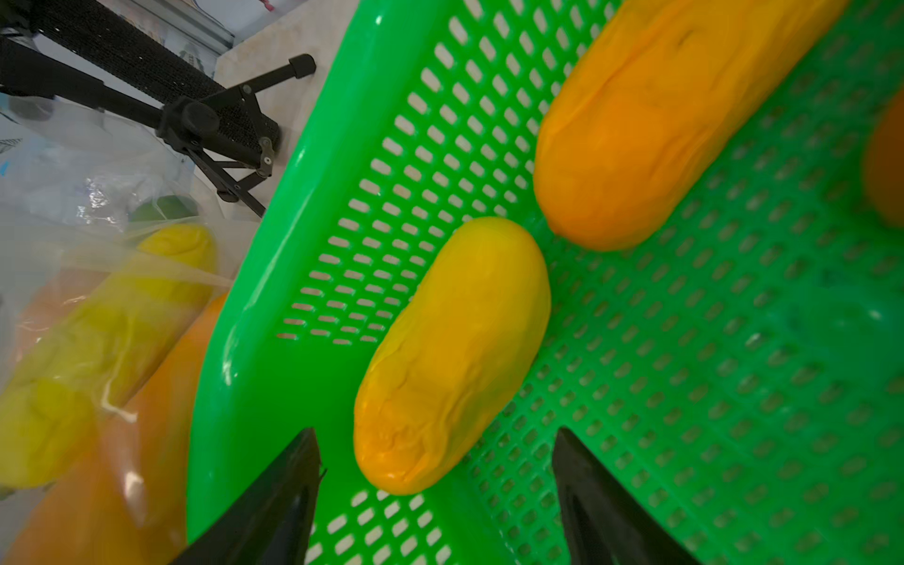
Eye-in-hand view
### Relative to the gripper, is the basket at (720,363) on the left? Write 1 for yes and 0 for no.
0

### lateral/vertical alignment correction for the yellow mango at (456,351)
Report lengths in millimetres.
5 mm right, then 15 mm up

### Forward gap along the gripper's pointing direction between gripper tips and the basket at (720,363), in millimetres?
~23 mm

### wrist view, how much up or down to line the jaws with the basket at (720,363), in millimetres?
12 mm up

